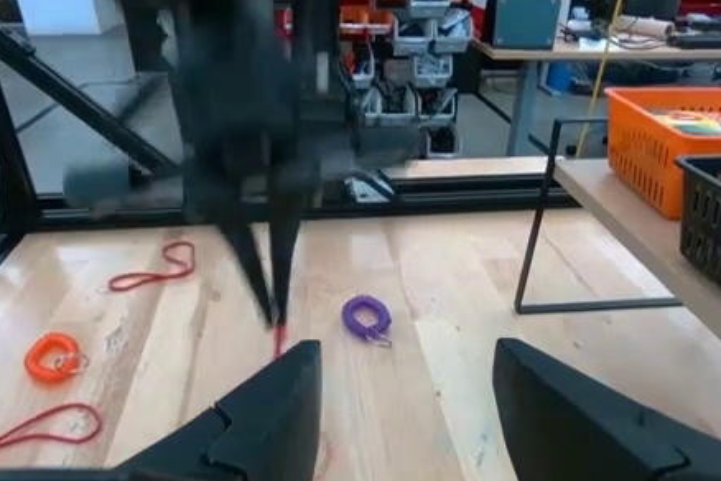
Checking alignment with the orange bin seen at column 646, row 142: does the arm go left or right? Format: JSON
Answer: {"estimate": "right"}
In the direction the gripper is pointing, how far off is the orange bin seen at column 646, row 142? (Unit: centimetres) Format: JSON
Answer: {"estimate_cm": 24.6}
